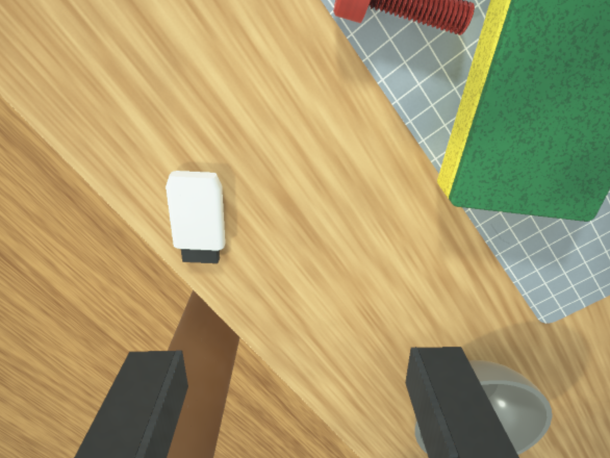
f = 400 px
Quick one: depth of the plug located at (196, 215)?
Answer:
The camera is 0.201 m from the plug located at (196, 215).
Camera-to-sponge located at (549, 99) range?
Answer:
About 0.153 m from the camera.
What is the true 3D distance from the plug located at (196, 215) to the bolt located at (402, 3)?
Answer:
roughly 0.130 m
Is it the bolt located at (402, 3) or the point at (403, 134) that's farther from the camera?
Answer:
The point at (403, 134) is the farther one.
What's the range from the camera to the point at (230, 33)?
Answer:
Looks like 0.169 m.
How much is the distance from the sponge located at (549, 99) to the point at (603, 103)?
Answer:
Roughly 0.021 m.
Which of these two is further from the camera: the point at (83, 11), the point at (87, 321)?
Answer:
The farther one is the point at (87, 321).
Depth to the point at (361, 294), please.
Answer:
Approximately 0.234 m.
